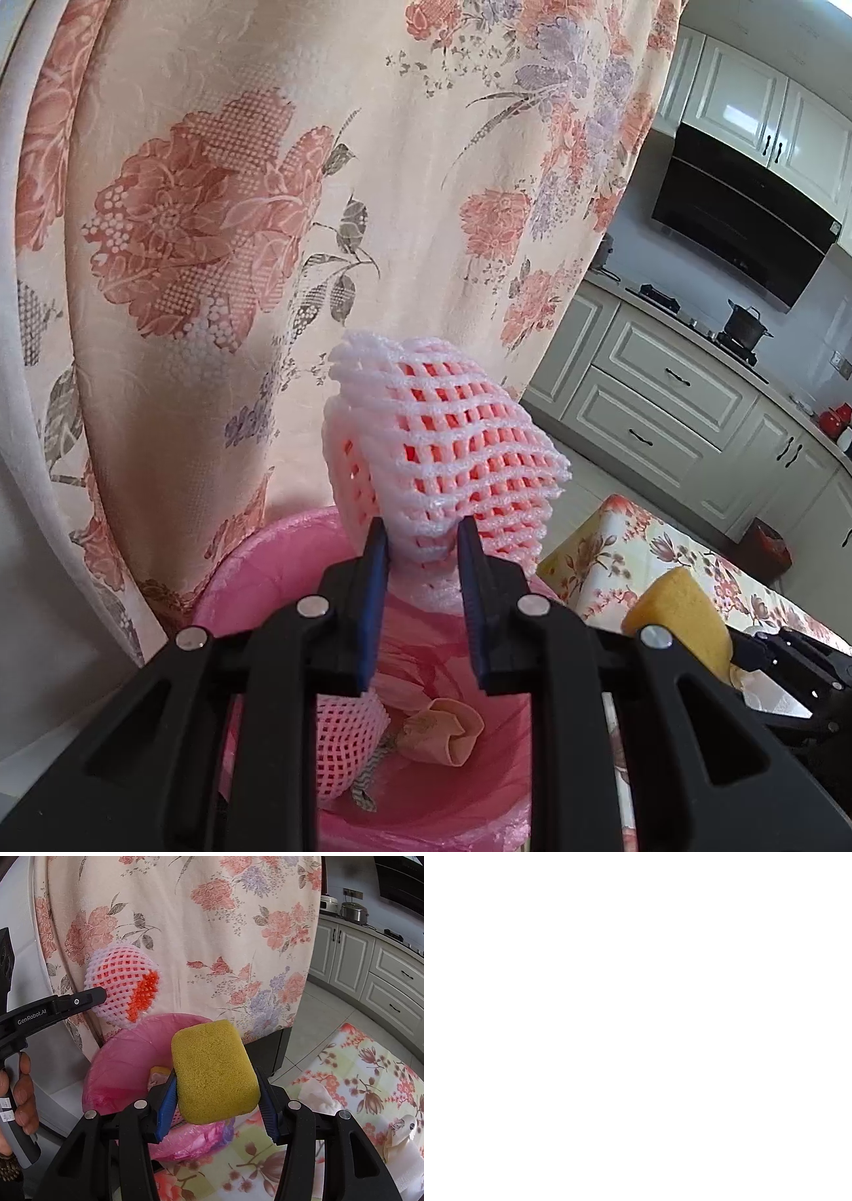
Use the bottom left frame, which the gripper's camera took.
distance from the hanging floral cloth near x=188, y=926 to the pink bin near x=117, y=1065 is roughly 30 centimetres
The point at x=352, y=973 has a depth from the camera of 114 centimetres.
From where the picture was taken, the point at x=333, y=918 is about 104 centimetres away.
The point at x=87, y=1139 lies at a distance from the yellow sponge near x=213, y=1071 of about 8 centimetres.
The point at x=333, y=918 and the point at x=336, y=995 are 77 centimetres apart.
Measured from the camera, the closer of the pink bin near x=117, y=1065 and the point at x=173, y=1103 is the point at x=173, y=1103.
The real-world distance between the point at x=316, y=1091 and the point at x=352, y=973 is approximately 156 centimetres.
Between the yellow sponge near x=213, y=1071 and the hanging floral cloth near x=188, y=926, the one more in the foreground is the yellow sponge.
